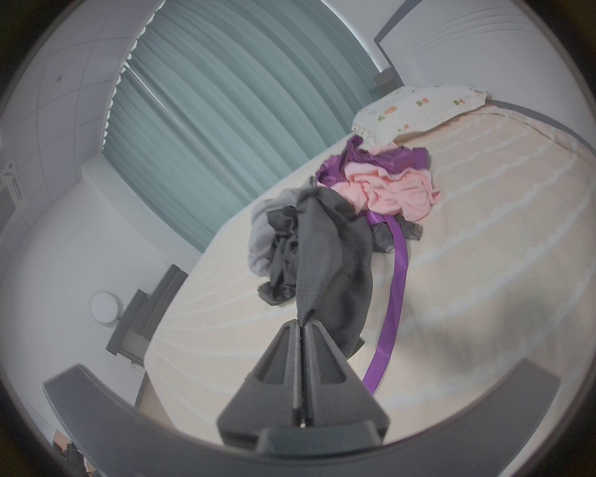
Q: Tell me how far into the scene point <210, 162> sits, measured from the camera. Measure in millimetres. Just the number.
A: 1496
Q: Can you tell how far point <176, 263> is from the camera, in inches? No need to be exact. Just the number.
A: 87
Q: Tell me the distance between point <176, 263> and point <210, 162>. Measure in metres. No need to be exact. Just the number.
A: 1.75
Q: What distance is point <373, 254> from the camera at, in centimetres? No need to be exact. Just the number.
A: 25
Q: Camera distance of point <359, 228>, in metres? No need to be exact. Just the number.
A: 0.25
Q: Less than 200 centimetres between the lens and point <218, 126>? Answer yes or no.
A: yes
